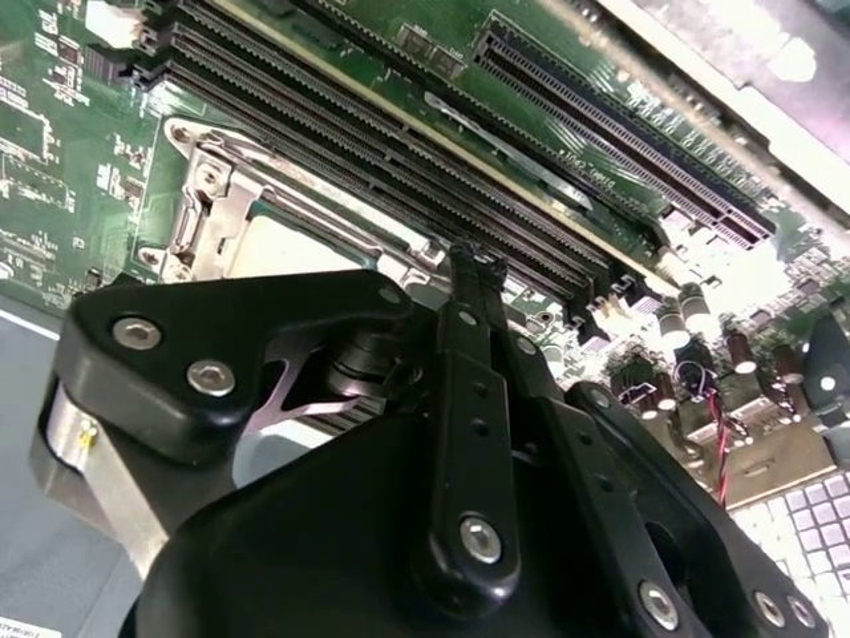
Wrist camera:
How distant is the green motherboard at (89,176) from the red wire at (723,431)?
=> 8.5 inches
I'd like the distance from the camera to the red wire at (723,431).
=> 6.5 inches
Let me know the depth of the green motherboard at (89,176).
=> 6.5 inches
